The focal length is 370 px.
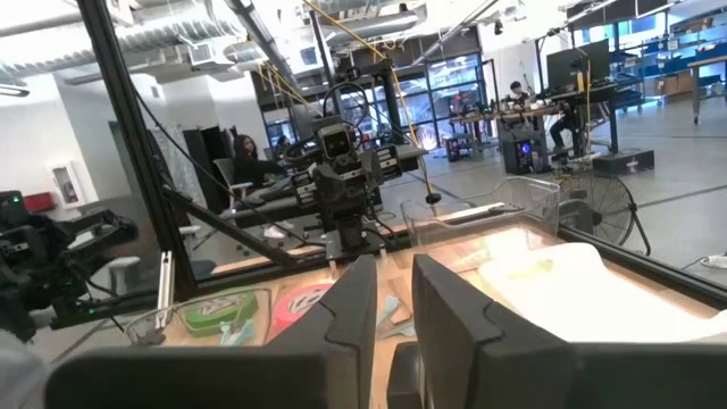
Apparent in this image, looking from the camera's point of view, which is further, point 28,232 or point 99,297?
point 99,297

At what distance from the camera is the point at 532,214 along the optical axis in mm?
743

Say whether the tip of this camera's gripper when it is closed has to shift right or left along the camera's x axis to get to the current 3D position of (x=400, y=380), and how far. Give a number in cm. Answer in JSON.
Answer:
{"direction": "right", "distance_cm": 2.4}

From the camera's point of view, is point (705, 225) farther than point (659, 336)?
Yes

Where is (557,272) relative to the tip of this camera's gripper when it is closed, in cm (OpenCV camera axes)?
(22.8, 6.0, 33.5)

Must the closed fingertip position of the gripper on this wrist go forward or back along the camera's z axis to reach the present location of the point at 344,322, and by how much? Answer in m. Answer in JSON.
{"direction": "back", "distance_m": 0.044}

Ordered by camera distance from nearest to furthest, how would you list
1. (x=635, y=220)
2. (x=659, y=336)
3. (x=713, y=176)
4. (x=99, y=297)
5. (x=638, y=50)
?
1. (x=659, y=336)
2. (x=99, y=297)
3. (x=635, y=220)
4. (x=713, y=176)
5. (x=638, y=50)

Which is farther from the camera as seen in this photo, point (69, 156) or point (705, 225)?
point (69, 156)

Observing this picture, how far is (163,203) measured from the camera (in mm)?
717

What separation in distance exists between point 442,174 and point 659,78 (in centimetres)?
348.4

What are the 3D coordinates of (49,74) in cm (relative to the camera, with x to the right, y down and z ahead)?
(-295.8, -126.3, 347.6)

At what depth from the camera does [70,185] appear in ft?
11.786

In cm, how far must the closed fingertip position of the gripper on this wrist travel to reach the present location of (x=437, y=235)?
68.0

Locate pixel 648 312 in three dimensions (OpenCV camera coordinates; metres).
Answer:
(0.280, 0.103, 0.354)

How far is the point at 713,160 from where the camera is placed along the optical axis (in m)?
3.625

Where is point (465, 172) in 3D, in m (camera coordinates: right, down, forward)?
(1.378, -0.458, 4.843)

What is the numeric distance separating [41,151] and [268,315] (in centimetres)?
415.7

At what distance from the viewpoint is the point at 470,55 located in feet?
16.700

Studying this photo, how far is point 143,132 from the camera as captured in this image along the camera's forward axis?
0.686 metres

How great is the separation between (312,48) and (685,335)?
4971mm

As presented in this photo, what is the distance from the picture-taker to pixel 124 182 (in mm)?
3988

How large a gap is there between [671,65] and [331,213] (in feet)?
20.450

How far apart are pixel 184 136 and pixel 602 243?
151.75 inches

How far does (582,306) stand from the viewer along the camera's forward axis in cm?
44.1

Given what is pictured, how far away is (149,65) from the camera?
13.084 feet

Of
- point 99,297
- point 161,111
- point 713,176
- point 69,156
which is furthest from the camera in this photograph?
point 161,111

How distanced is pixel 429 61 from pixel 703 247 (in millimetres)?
3830
